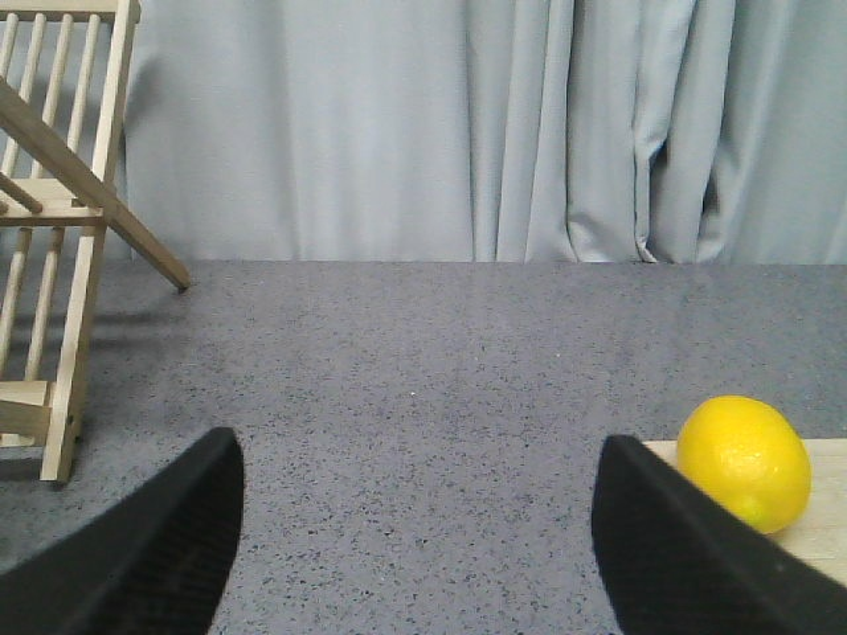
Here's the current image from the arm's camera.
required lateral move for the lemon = right
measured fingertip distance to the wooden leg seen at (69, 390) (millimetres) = 381
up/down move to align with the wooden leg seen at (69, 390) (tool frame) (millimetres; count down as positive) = 136
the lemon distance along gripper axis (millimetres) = 195
